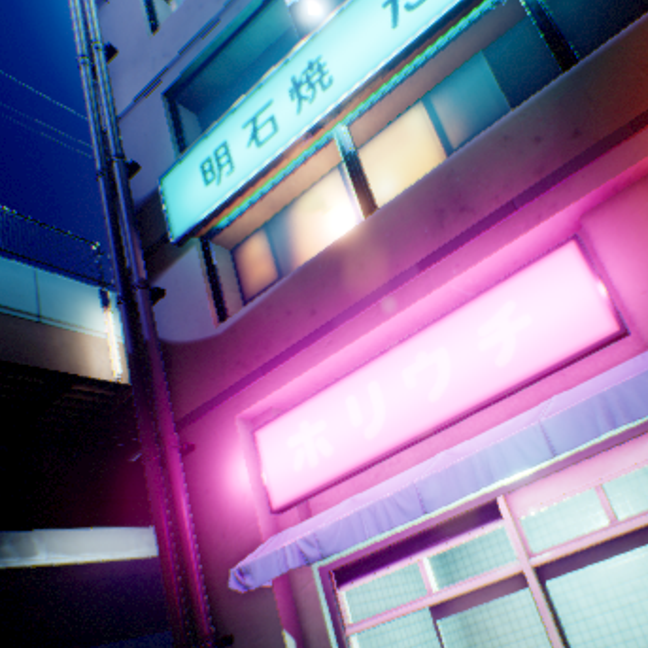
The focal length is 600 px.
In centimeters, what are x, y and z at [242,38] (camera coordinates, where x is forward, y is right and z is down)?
(1046, -120, -449)

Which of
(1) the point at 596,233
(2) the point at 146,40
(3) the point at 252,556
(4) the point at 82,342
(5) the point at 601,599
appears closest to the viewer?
(1) the point at 596,233

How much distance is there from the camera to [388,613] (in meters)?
6.37

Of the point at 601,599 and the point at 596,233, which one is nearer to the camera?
the point at 596,233

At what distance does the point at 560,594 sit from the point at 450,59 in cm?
735

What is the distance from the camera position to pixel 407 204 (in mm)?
7107

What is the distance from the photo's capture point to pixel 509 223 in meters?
6.18

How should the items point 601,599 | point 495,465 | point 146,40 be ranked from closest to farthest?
point 495,465, point 601,599, point 146,40

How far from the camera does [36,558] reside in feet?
65.8

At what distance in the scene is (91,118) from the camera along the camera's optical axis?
11545mm

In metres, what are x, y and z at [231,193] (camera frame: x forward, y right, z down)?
(9.02, -1.23, -1.78)

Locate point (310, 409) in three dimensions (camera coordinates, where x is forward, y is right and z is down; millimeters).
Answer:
(7372, -126, 1060)

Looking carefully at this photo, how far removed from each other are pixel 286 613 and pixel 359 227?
465 centimetres

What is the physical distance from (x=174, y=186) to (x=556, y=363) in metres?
6.75

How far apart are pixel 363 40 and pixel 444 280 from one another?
11.8 feet

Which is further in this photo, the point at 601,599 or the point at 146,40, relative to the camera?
the point at 146,40

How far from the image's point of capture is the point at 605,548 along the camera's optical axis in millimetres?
5157

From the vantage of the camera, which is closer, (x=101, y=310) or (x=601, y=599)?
(x=601, y=599)

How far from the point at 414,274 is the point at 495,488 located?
250cm

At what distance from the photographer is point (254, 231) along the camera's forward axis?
31.8 ft

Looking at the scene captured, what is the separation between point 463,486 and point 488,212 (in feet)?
9.65

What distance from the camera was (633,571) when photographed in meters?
7.36

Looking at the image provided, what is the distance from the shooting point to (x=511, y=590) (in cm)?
562
